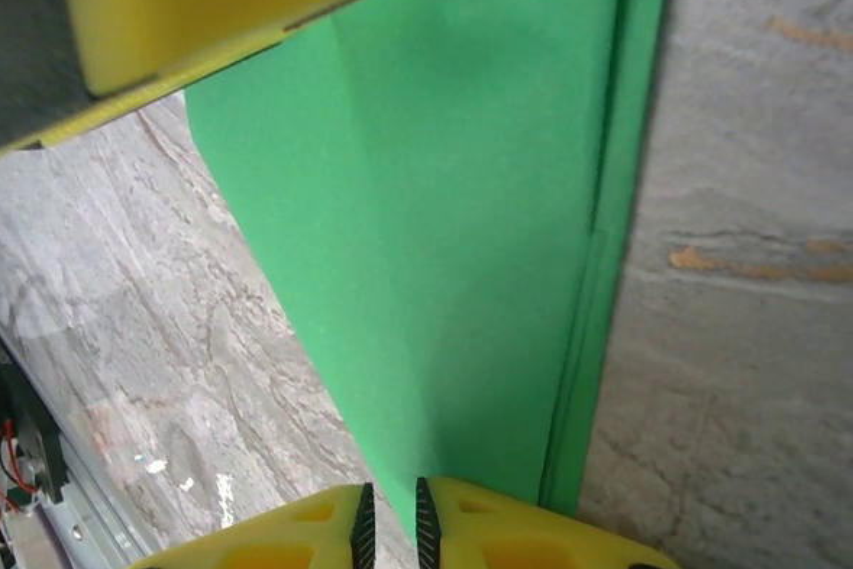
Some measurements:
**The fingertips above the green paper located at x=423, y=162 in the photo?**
no

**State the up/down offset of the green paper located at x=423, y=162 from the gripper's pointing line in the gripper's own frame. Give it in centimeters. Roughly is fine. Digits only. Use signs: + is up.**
5

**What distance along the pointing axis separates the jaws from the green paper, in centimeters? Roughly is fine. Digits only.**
1

